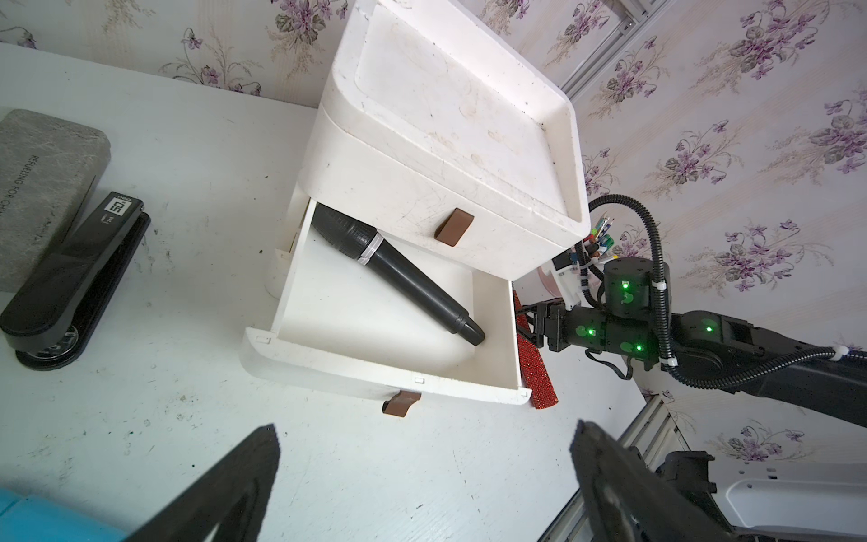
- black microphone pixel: (398,278)
